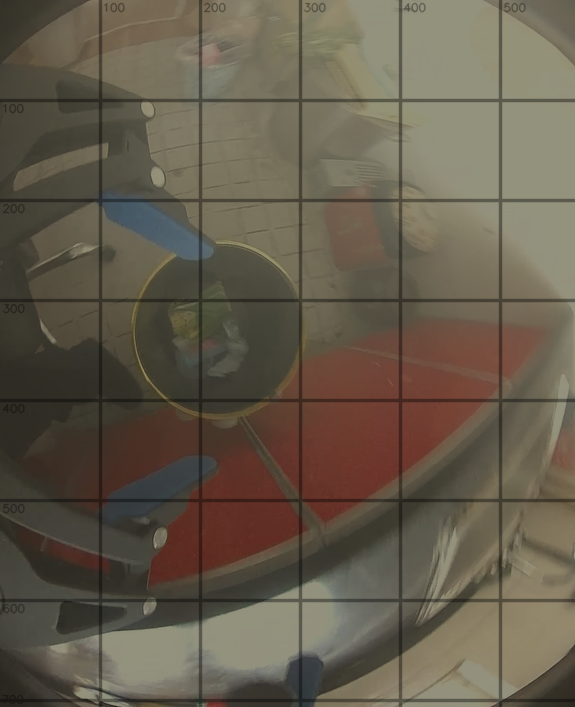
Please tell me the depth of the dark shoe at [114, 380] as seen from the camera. around 635 mm
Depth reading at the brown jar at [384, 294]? around 818 mm
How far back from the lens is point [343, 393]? around 510 mm
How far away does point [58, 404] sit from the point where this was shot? around 380 mm
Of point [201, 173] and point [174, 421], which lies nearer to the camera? point [174, 421]
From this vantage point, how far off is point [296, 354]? around 391 mm
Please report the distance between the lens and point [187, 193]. around 716 mm
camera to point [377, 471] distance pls around 270 mm
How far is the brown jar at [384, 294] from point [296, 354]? around 554 mm
